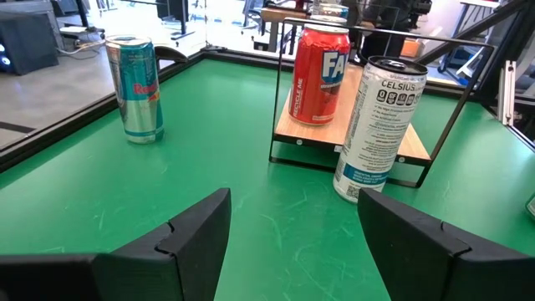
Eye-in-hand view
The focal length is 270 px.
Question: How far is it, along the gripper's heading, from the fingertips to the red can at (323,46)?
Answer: Around 23.4 centimeters

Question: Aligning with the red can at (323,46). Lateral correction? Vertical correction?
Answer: Right: 5.0 centimeters, then up: 6.5 centimeters

